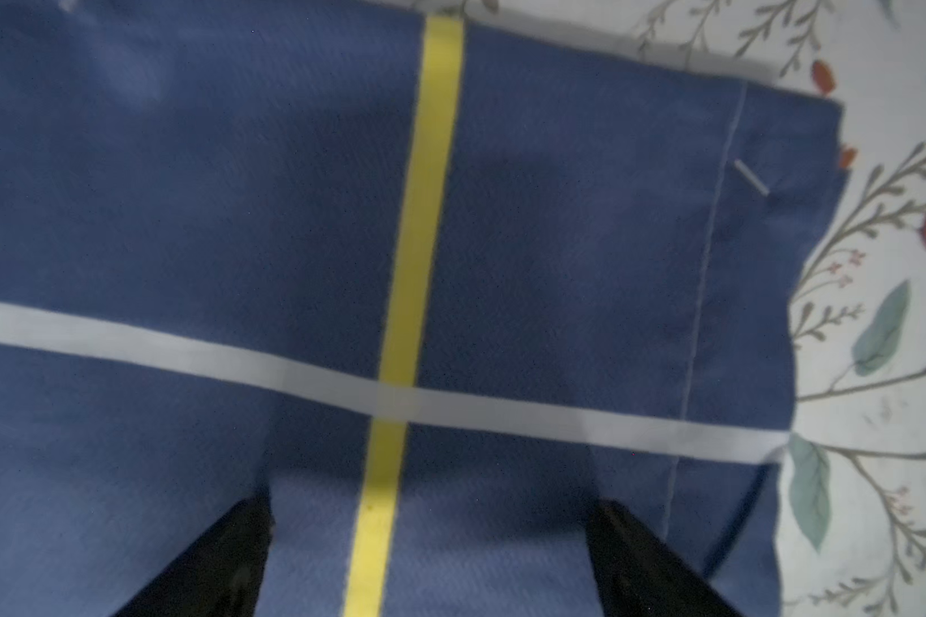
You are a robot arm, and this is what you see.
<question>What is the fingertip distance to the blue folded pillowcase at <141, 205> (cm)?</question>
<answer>9.8</answer>
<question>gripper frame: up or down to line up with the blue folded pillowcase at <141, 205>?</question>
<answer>up</answer>
